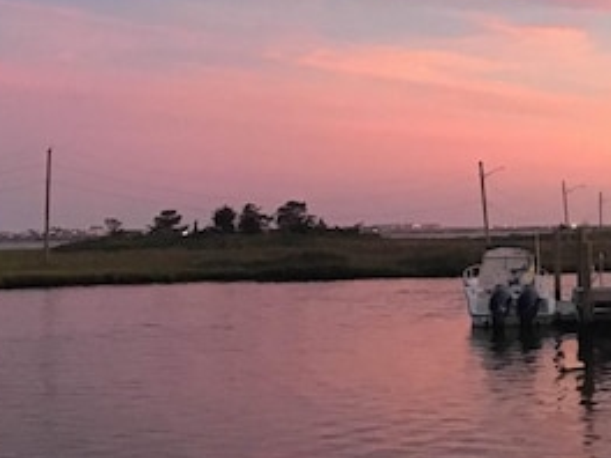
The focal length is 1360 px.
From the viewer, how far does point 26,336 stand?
54369 millimetres

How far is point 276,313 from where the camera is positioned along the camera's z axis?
66.6 meters

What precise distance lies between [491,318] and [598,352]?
7.47 m

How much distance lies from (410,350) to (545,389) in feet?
36.1

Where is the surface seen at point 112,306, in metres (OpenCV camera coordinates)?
(-10.22, 4.11, 72.98)

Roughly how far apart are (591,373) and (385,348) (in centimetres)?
1009

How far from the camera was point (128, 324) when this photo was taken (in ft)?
197

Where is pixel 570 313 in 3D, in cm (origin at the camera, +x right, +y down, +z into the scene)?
(1030, 329, 5257)

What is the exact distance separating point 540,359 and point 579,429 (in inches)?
558

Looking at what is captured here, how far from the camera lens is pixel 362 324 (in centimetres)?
5824

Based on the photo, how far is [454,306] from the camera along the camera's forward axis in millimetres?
68841

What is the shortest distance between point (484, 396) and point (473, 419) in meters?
4.17

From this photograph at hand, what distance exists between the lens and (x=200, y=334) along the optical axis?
55.1m

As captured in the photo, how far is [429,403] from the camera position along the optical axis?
33.9 meters

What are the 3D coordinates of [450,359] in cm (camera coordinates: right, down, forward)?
(469, 423, 4398)

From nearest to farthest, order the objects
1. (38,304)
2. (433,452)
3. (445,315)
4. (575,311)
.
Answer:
(433,452)
(575,311)
(445,315)
(38,304)

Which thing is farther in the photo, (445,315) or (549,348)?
(445,315)

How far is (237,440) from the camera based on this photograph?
2864cm

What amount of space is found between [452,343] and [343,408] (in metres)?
16.6

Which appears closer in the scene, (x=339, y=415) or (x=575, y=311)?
(x=339, y=415)

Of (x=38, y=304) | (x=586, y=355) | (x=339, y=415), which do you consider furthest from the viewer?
(x=38, y=304)

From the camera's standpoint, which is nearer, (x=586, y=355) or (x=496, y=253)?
(x=586, y=355)

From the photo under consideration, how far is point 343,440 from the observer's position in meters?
28.3
